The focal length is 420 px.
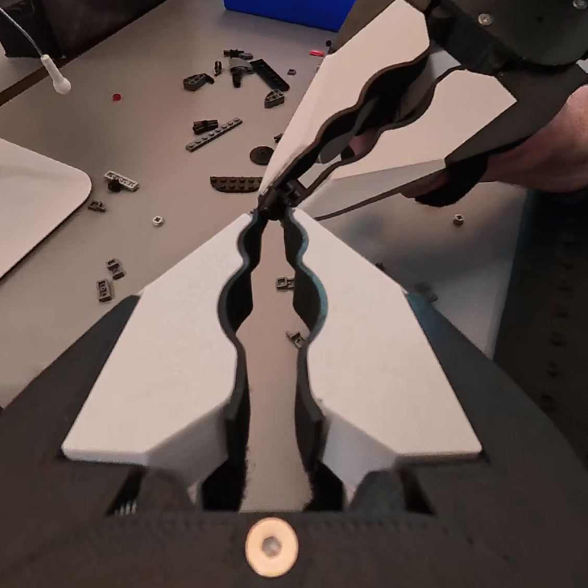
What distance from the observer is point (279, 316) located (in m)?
0.285

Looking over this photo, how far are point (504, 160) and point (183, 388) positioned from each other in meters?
0.236

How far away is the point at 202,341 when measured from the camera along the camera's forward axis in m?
0.083

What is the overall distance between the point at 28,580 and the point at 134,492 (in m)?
0.015

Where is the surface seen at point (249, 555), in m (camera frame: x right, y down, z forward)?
(-0.005, 0.031, 0.052)

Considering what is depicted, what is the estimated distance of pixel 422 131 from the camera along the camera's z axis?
0.504 ft

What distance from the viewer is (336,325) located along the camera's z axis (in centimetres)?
8.8

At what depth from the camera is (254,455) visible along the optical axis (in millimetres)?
238

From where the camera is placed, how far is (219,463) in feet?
0.253

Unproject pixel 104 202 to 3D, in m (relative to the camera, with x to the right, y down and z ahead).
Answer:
(-0.158, -0.077, 0.334)

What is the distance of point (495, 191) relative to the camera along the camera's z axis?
1.184 ft

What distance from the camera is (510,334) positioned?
27.0cm

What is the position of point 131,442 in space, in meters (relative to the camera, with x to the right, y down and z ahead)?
(-0.025, 0.023, 0.066)

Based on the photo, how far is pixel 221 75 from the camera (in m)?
0.443
